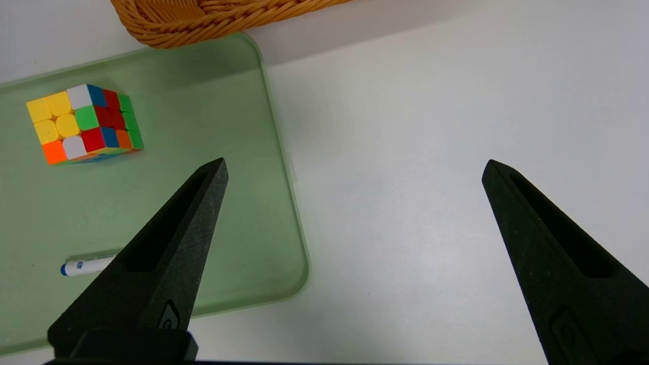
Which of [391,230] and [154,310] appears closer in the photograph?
[154,310]

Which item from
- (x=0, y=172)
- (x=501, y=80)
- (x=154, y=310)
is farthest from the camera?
(x=0, y=172)

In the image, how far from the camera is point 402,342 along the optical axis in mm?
344

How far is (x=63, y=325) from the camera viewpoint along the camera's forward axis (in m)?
0.06

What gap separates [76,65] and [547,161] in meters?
0.47

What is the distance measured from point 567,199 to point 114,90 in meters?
0.46

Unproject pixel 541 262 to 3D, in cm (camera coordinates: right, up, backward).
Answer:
(5.3, -2.0, -8.0)

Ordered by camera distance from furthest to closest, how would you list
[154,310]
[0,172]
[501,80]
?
[0,172] > [501,80] > [154,310]

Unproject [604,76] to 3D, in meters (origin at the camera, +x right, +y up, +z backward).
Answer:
(0.266, 0.101, -0.317)

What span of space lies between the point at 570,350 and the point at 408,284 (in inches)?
11.04

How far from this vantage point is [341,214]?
33.7 cm

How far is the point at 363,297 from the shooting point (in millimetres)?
342

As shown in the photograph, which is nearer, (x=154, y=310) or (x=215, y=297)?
(x=154, y=310)

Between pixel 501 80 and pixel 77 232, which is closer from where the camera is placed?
pixel 501 80

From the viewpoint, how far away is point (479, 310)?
0.34 metres

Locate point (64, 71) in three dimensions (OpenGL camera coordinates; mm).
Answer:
(-255, 109, -328)

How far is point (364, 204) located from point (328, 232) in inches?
1.80

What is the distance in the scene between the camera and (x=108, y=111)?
0.30 meters

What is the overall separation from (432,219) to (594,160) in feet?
0.54

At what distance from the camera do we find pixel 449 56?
1.052 feet

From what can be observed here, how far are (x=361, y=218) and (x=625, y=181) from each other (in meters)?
0.26

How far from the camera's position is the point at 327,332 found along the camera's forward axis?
0.35 metres

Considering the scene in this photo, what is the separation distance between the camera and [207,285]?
34.8 cm
